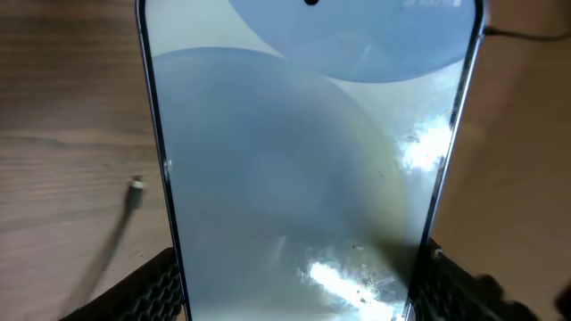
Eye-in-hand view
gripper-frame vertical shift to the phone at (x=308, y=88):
up by 5.7 cm
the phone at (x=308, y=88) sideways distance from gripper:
right by 0.6 cm
